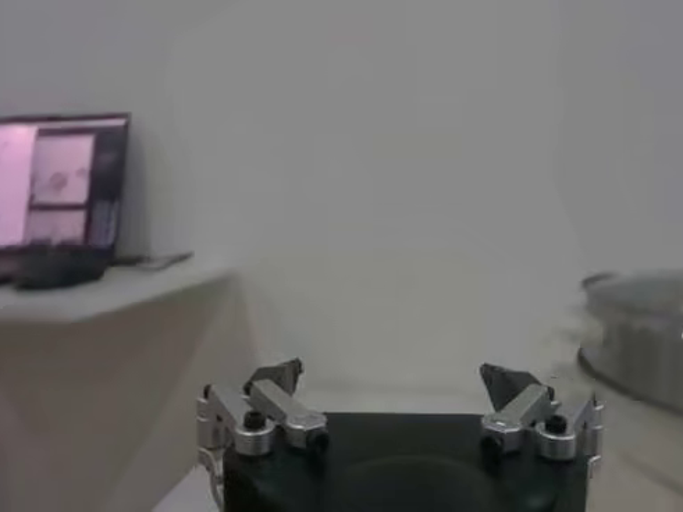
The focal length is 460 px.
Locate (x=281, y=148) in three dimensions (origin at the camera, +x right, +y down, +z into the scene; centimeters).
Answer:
(-9.7, -17.7, 76.1)

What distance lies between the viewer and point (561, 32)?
0.646 meters

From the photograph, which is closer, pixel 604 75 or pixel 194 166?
pixel 604 75

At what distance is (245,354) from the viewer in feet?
2.604

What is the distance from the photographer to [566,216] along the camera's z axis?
66.1cm

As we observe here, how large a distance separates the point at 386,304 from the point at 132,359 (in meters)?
0.468

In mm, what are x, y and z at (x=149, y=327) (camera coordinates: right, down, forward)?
(-337, 126, 830)

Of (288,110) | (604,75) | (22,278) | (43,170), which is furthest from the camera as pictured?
(43,170)

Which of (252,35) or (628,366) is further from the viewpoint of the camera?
(252,35)

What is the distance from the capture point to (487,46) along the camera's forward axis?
2.209 ft

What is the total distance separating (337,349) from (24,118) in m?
0.685

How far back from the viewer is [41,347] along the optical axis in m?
0.881

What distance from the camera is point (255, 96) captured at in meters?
0.767

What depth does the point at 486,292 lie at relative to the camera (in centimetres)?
69.6

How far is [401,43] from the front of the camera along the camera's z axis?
0.704 m

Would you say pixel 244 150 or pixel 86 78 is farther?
pixel 86 78

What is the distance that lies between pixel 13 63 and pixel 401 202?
75.4cm

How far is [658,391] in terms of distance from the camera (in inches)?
12.08

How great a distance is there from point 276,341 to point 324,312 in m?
0.100

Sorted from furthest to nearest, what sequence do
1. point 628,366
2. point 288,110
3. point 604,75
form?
point 288,110 > point 604,75 > point 628,366

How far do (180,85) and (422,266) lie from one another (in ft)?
1.676

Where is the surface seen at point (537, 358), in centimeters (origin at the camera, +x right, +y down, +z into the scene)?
(30.3, 15.7, 68.3)

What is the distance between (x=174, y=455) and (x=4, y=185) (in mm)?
559
